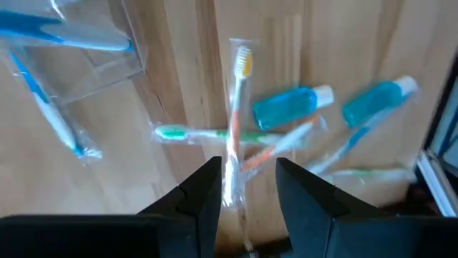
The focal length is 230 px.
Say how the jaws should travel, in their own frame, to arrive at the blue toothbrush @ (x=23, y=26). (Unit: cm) Left: 12.1 centimeters, up: 6.6 centimeters, forward: 3.7 centimeters
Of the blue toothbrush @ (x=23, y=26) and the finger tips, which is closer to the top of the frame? The blue toothbrush @ (x=23, y=26)
